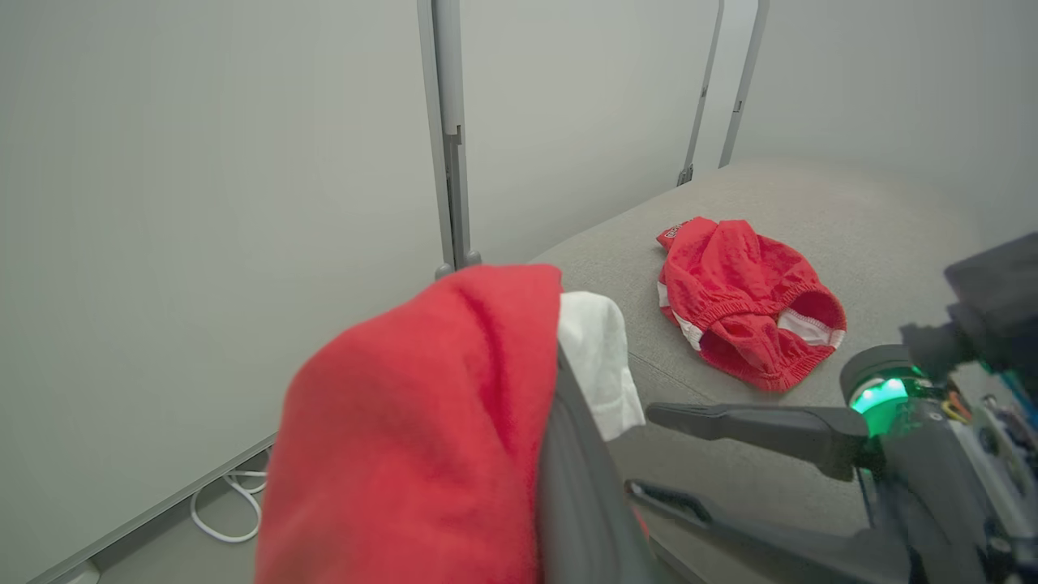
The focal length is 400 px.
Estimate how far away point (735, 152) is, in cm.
133.7
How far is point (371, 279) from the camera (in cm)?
68.4
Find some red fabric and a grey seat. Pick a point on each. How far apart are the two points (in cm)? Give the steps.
Red fabric: at (736, 276), depth ≈ 44.5 cm
Grey seat: at (873, 228), depth ≈ 63.3 cm
Offset in the image plane ≈ 34.7 cm
Depth offset = 63.3 - 44.5 = 18.8 cm
Distance = √(offset in the image plane² + depth offset²) = √(34.7² + 18.8²) = 39.5 cm
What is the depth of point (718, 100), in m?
1.300
